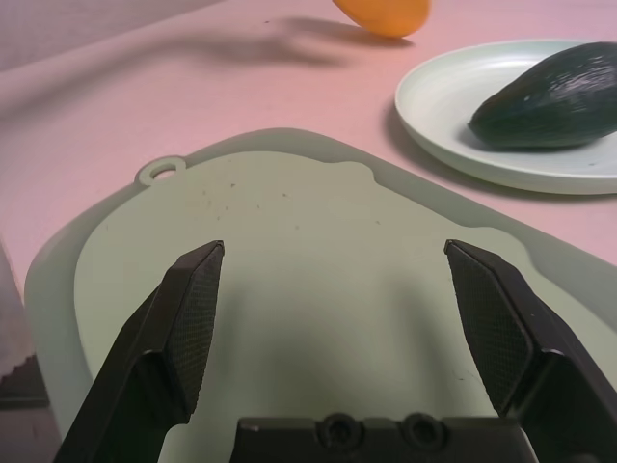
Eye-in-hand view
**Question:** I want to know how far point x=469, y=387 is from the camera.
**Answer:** Roughly 14 cm.

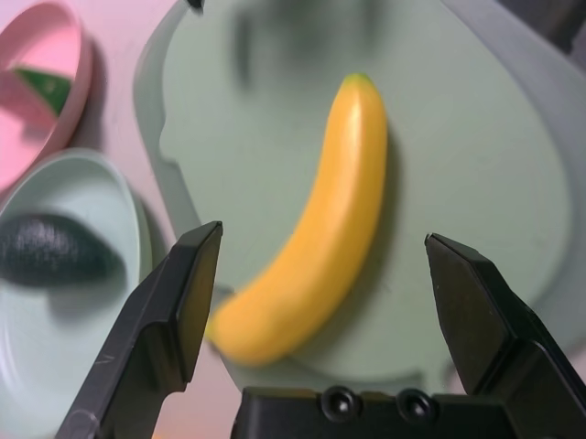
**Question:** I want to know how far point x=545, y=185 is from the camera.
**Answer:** Roughly 15 cm.

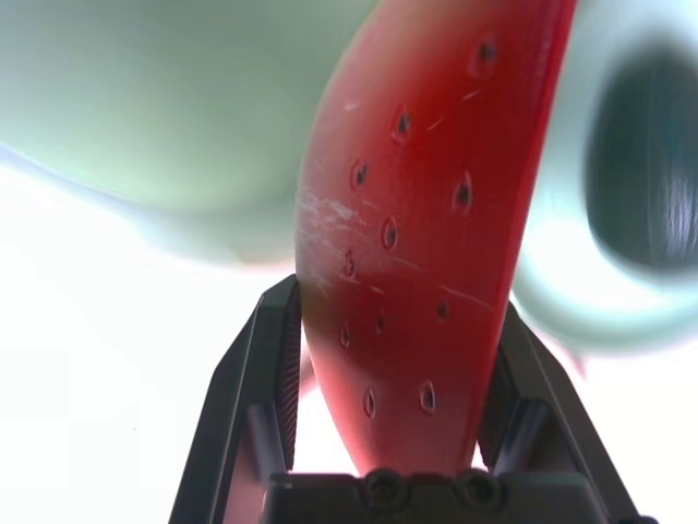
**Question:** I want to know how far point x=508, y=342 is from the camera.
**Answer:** Roughly 9 cm.

